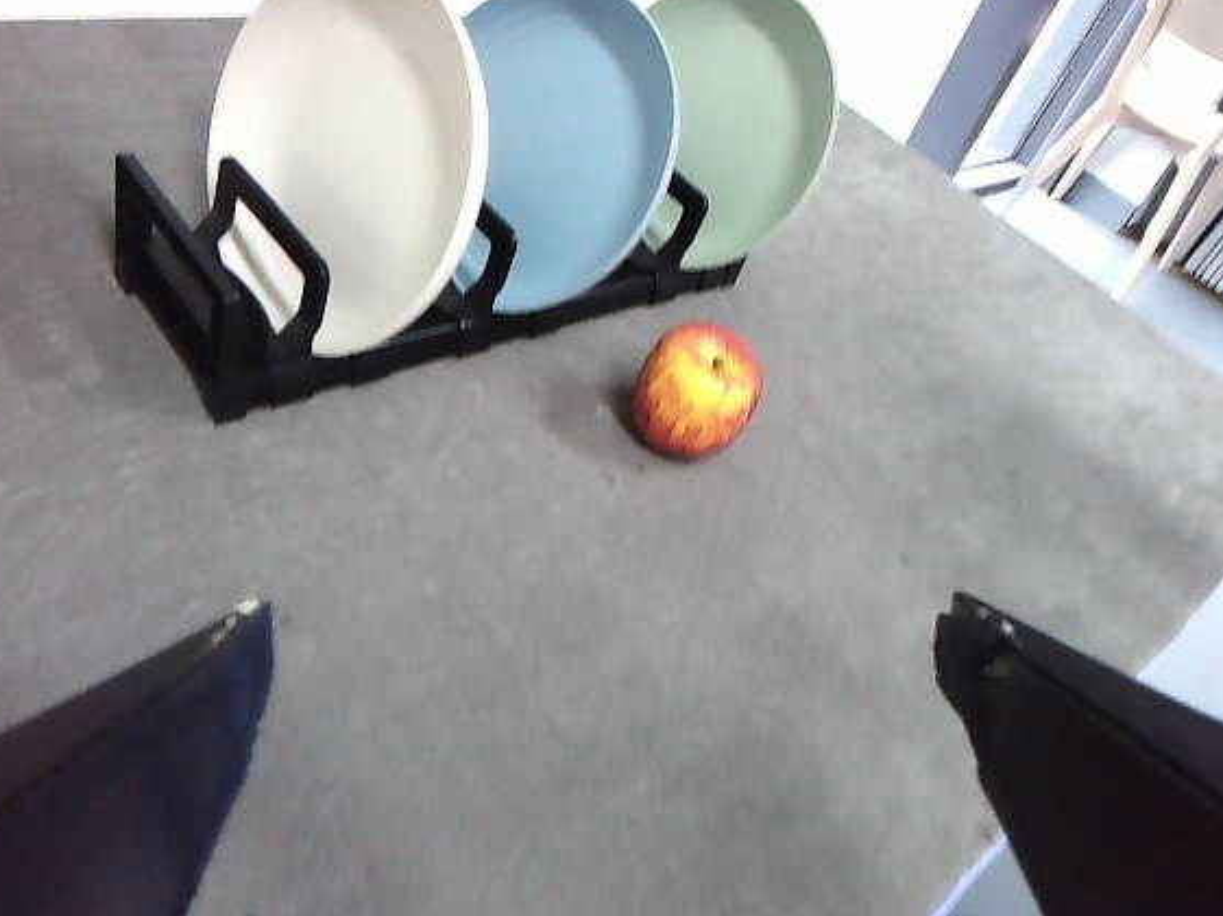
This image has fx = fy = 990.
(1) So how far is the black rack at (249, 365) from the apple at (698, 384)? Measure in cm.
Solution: That's roughly 23.4 centimeters.
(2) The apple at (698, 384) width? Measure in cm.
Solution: 6.8 centimeters
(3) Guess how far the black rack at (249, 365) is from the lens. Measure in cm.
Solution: About 49.1 centimeters.
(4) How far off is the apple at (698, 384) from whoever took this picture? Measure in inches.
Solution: Maybe 21.5 inches.
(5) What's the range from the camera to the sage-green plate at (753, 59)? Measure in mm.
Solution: Somewhere near 691 millimeters.
